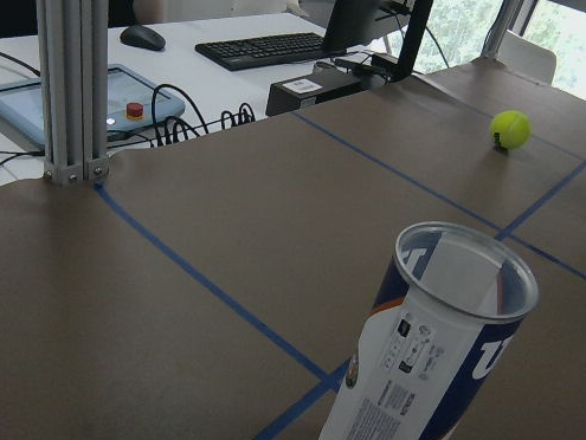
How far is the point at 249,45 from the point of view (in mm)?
1431

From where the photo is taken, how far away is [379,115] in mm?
993

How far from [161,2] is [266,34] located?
32.1 cm

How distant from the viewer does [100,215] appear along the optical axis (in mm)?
594

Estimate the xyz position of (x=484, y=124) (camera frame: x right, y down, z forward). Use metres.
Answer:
(0.368, -0.183, 1.063)

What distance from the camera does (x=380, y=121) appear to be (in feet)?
3.18

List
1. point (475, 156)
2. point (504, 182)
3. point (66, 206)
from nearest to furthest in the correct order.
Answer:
point (66, 206) < point (504, 182) < point (475, 156)

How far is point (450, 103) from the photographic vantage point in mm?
1115

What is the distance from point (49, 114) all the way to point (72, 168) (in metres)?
0.07

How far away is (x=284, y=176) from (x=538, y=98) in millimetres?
802

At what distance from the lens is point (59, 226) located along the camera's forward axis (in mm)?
568

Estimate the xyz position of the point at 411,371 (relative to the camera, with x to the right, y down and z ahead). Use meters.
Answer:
(0.062, 0.080, 0.289)

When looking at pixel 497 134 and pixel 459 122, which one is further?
pixel 459 122

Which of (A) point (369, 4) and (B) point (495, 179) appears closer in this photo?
(B) point (495, 179)

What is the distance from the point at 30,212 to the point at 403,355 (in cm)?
44.8

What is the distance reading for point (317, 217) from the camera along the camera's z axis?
0.68 metres

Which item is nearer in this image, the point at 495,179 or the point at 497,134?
the point at 495,179

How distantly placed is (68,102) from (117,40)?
2.692 feet

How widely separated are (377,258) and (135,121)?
1.702ft

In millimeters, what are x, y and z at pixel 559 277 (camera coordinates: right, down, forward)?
(330, 71, 684)

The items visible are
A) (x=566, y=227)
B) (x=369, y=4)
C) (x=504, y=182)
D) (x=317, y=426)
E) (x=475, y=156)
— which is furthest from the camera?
(x=369, y=4)

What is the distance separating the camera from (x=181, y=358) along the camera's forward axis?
463 millimetres

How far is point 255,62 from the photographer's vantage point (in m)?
1.35
